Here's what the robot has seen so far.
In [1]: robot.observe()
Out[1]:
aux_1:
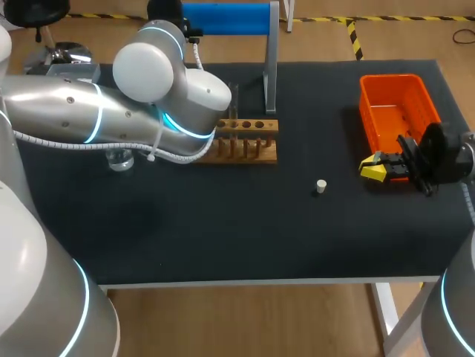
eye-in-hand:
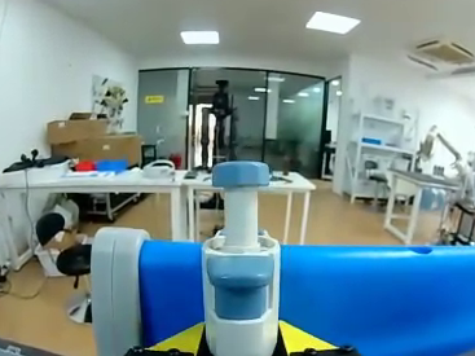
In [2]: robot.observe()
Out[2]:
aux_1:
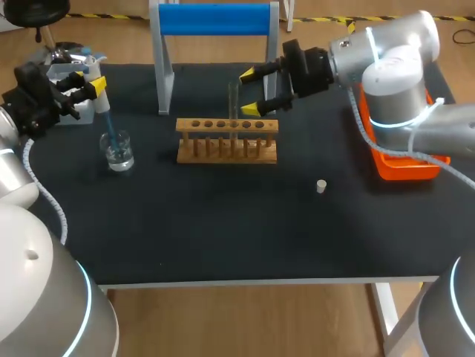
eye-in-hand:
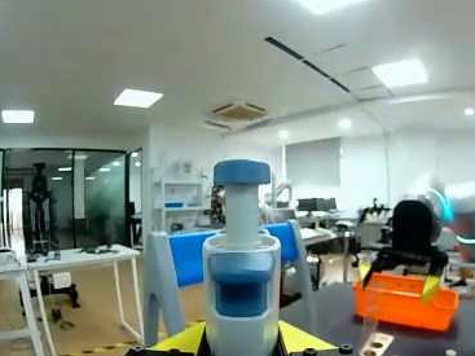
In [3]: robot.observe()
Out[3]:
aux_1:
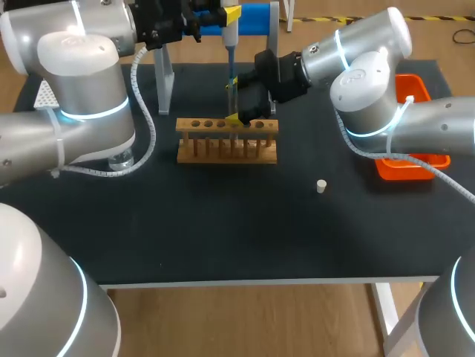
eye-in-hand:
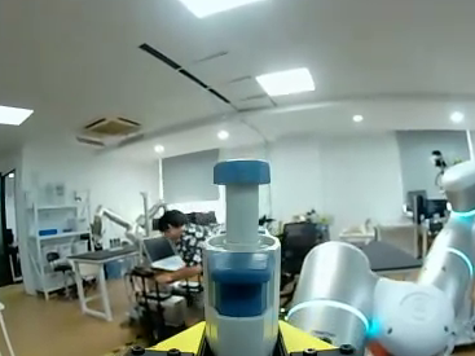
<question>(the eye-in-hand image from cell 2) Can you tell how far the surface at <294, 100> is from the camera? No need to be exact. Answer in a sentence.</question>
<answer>Along the camera's viewing axis, the surface at <294, 100> is 4.1 m out.</answer>
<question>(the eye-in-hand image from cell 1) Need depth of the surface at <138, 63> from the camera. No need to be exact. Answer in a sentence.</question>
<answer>By my estimate, the surface at <138, 63> is 5.3 m from the camera.</answer>
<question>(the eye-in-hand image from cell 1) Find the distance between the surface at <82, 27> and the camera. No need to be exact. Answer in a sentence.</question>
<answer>The depth of the surface at <82, 27> is 2.9 m.</answer>
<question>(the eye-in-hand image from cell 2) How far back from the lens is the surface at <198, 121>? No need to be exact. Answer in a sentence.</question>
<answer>The surface at <198, 121> is at a depth of 5.3 m.</answer>
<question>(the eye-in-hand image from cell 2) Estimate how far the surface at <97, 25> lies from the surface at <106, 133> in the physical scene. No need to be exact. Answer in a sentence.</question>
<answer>The Euclidean distance from the surface at <106, 133> to the surface at <97, 25> measures 4.0 m.</answer>
